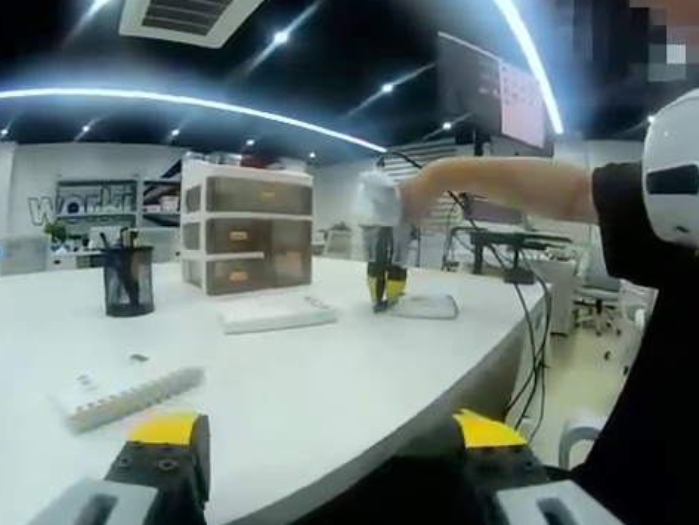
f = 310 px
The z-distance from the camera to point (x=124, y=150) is 409cm.
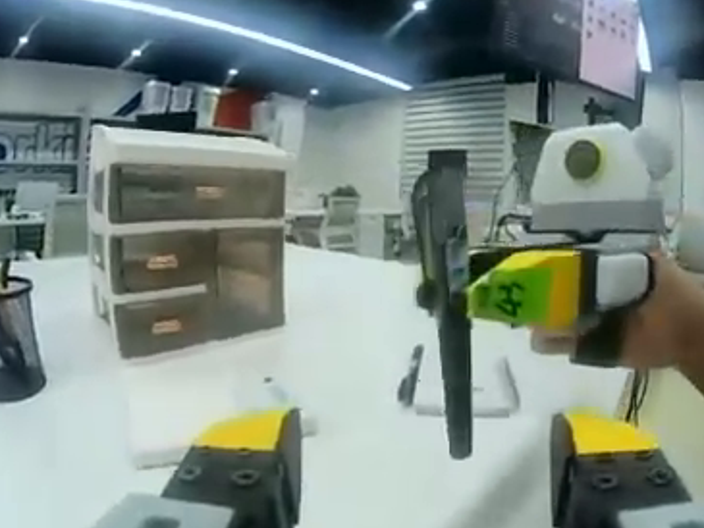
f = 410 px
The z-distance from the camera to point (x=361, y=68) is 479cm.
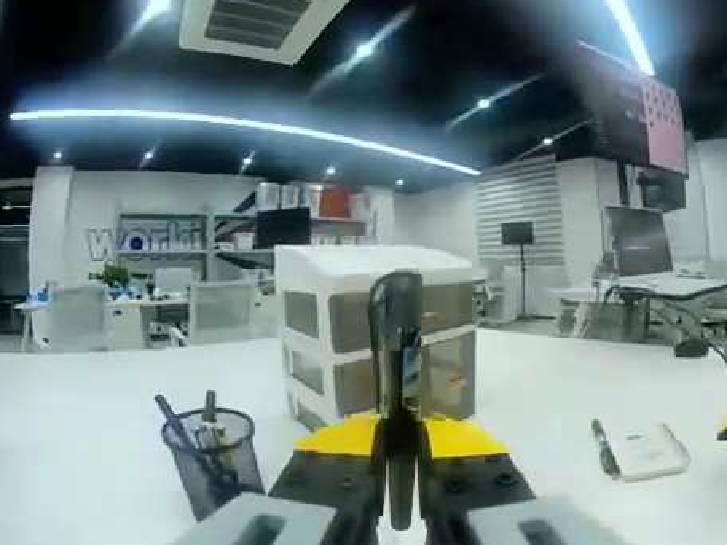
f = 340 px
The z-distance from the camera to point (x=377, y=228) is 610cm.
